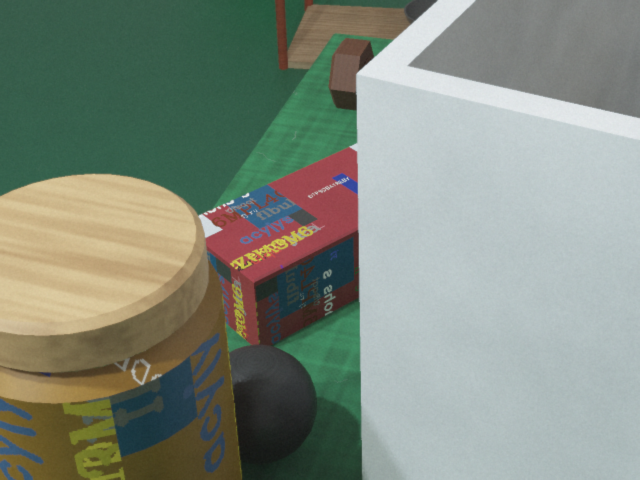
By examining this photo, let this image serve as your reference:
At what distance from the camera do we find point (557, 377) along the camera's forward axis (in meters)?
0.27

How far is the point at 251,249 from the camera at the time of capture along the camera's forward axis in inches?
16.81

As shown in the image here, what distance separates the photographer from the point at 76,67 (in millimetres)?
1949

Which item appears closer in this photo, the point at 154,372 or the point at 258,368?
the point at 154,372

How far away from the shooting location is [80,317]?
9.95 inches

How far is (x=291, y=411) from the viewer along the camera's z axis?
365mm

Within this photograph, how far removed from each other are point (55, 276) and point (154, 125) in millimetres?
1538

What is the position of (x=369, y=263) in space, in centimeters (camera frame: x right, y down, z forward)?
(1.2, 0.6, 28.0)

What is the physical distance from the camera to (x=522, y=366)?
273mm

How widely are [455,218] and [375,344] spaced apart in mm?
51

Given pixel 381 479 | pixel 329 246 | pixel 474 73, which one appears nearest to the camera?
pixel 474 73

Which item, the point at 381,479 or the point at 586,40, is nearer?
the point at 381,479

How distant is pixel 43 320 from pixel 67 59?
179.5 centimetres

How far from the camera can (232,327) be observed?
17.41 inches

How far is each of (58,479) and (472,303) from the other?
109 millimetres

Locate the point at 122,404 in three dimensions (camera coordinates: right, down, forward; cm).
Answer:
(-4.6, 3.8, 26.4)

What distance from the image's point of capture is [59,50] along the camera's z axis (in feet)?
6.58
